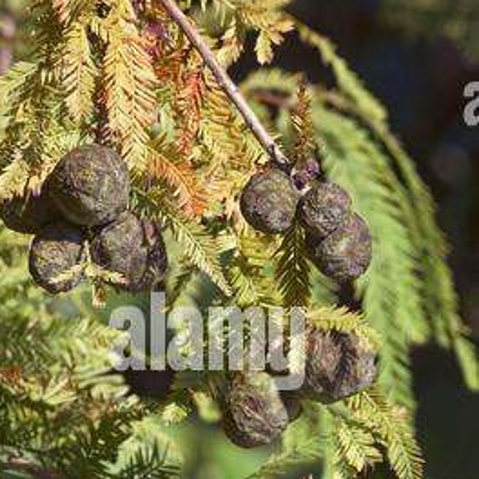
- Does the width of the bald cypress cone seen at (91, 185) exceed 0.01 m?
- Yes.
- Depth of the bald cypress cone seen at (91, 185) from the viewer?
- It's roughly 0.634 m from the lens.
